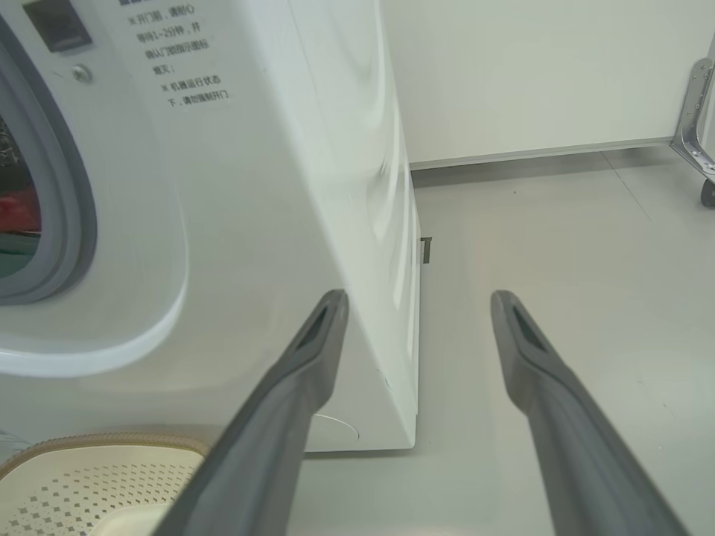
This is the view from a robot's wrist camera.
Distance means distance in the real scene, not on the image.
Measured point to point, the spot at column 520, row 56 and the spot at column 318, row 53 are 57.6 centimeters apart.
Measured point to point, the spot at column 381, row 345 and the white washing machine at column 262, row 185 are 15.9 centimeters apart.
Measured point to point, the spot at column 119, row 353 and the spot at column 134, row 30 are 26.2 centimeters apart.
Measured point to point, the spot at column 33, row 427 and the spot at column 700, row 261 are 91.4 centimeters apart.
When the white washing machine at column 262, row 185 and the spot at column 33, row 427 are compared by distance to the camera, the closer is the white washing machine at column 262, row 185.
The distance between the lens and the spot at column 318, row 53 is 20.1 centimeters.
